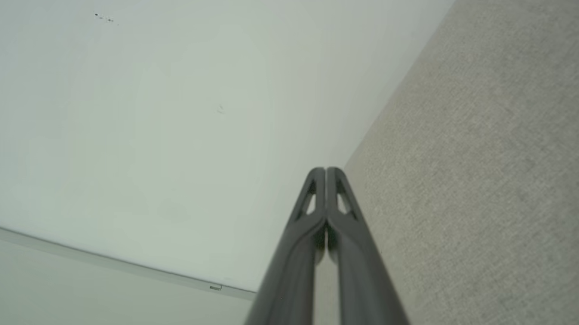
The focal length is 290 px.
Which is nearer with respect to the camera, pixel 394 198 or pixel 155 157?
pixel 394 198

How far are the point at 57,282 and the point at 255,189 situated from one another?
0.659 metres

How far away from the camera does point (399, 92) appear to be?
1.250 feet

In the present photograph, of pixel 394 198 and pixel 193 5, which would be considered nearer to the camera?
pixel 394 198

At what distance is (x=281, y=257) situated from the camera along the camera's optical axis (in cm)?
6.9

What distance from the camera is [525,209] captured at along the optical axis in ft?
0.509

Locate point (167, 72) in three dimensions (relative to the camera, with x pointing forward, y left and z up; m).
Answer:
(0.619, 0.246, 0.184)

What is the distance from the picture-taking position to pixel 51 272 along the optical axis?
35.78 inches

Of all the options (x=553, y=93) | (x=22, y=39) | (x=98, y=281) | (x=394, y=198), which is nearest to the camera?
(x=553, y=93)

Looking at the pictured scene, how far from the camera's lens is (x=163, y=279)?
101.7 cm

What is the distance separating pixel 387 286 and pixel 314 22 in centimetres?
55.3

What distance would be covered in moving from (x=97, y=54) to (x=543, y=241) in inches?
29.35

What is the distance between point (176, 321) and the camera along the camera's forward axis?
953mm

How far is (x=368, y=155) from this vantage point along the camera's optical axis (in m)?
0.397

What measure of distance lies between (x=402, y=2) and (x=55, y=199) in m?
0.989

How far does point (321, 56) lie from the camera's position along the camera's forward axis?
564 mm

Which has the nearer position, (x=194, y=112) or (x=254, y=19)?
(x=254, y=19)

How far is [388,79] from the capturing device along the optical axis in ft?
1.868

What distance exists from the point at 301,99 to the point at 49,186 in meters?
0.720

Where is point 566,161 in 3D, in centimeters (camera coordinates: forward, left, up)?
(14.2, -15.1, 0.1)

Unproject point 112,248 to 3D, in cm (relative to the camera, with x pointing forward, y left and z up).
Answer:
(94.9, 53.8, -26.4)

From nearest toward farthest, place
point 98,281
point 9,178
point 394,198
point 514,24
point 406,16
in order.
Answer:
point 514,24
point 394,198
point 406,16
point 9,178
point 98,281

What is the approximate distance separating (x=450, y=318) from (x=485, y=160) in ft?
0.359
